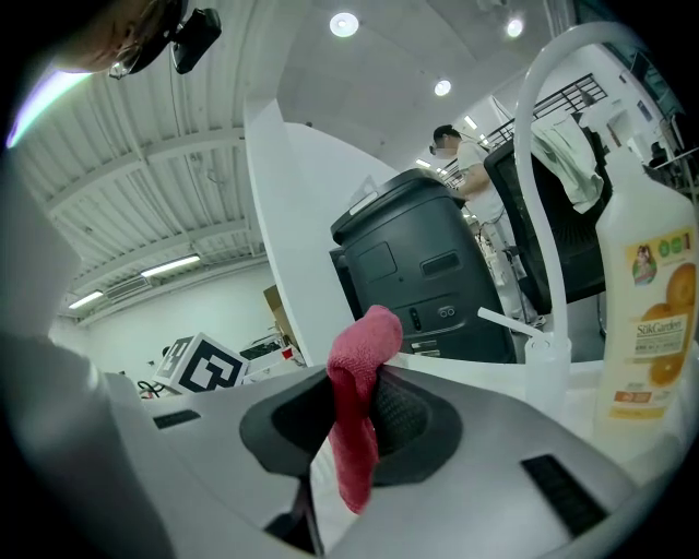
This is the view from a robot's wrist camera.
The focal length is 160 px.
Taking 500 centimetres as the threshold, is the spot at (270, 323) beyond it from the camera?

No.

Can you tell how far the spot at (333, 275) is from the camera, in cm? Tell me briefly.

Around 74.3 centimetres.

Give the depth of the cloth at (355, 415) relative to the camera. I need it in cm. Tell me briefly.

Roughly 9.1 centimetres.

